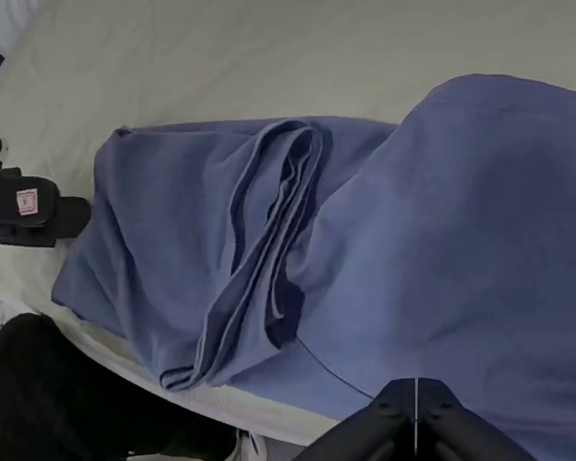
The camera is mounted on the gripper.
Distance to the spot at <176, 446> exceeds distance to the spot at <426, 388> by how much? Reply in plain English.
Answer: Measured from the camera, the spot at <176, 446> sits behind the spot at <426, 388> by 18.0in.
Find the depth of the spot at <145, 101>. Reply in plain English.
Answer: The depth at the spot at <145, 101> is 13.4in.
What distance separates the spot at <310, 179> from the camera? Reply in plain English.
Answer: In this image, the depth of the spot at <310, 179> is roughly 8.2in.
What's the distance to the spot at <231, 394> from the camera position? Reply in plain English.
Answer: Along the camera's viewing axis, the spot at <231, 394> is 9.4in out.
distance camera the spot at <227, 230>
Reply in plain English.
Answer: The camera is separated from the spot at <227, 230> by 8.9in.
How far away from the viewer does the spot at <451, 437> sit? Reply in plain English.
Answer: From the viewpoint of this photo, the spot at <451, 437> is 2.6in away.
